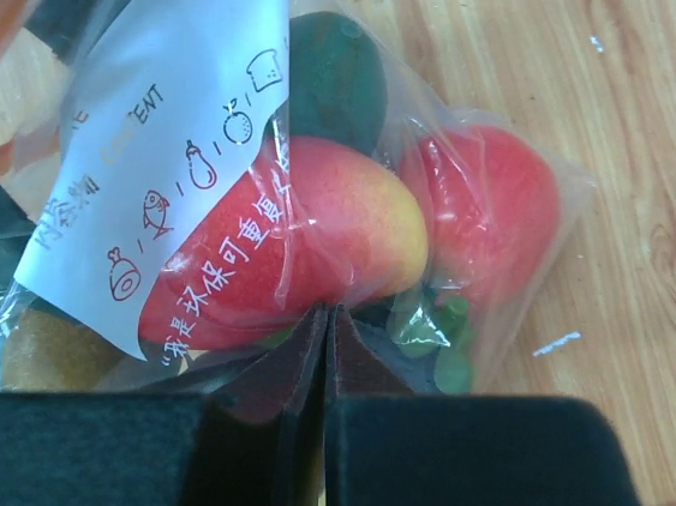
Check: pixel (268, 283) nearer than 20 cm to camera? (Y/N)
Y
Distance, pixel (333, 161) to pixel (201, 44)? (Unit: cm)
4.8 cm
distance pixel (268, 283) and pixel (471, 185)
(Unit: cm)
8.9 cm
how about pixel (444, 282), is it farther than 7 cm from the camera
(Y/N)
Y
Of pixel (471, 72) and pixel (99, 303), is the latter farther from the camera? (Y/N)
N
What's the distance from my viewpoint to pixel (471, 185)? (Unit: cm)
17.6 cm
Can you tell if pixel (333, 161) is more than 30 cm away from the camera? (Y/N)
N
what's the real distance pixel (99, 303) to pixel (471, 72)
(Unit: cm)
20.9 cm
